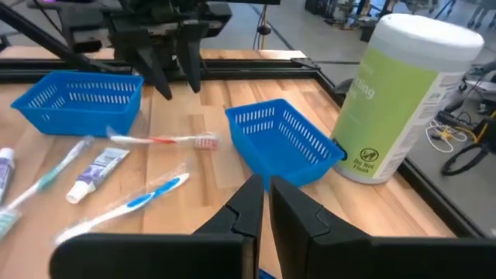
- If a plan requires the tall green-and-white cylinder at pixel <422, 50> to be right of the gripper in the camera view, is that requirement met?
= yes
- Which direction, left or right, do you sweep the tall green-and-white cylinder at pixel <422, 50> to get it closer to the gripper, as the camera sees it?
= left
